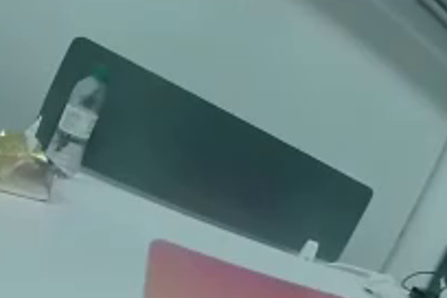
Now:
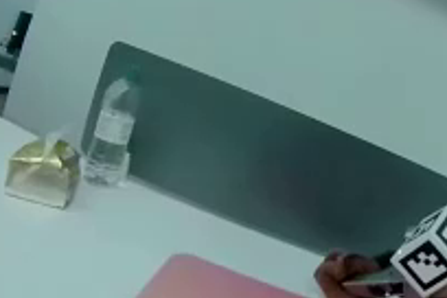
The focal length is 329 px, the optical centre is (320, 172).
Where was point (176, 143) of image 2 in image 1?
[130, 139]
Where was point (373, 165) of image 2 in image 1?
[298, 167]
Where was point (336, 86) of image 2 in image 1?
[259, 93]
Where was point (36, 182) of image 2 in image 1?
[21, 176]
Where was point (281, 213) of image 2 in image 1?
[221, 204]
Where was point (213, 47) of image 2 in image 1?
[151, 44]
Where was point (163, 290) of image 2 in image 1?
[160, 269]
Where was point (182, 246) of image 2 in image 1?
[153, 233]
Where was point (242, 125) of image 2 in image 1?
[193, 128]
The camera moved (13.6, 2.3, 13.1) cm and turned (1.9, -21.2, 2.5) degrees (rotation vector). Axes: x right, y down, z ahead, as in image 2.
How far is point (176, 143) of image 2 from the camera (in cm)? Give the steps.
Same point in image 1: (130, 139)
Lens distortion: too large to triangulate
Depth by eye ≈ 59.9 cm
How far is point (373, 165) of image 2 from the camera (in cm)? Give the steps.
Same point in image 1: (298, 167)
Lens distortion: small
Without the rotation = (298, 167) rotated by (-1.9, 21.2, -2.5) degrees = (423, 176)
Shift in x = 423 - 373 = 50 px
Pixels from centre = 423 - 320 = 103 px
Depth = (focal length · move right - pixels from centre · move ahead) / shift = (329 · 13.6 - 103 · 13.1) / 50 = (4474.4 - 1349.3) / 50 = 3125.1 / 50 = 62.5 cm
